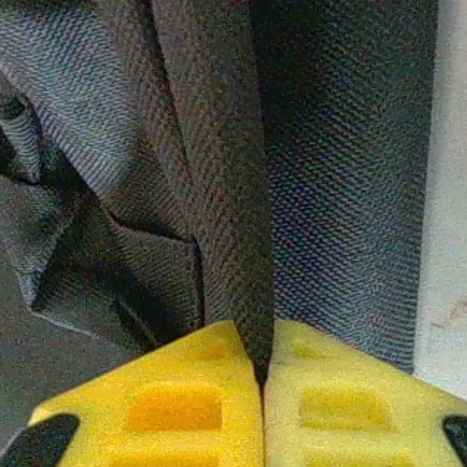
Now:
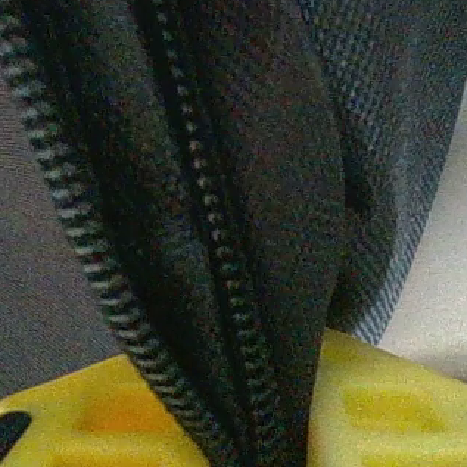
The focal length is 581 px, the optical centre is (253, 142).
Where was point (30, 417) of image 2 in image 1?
on the gripper
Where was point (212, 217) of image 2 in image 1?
moved
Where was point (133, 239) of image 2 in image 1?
moved
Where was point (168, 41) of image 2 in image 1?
moved
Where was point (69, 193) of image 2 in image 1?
moved
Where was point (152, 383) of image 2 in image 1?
on the gripper
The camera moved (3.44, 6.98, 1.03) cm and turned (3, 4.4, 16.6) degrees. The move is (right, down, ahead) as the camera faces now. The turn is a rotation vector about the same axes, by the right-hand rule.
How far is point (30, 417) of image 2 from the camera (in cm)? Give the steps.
Match in image 1: it moves with the camera, so can't triangulate
Estimated depth: about 6.2 cm
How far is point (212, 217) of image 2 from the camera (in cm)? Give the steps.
Match in image 1: it moved, so can't triangulate
Estimated depth: about 6.3 cm
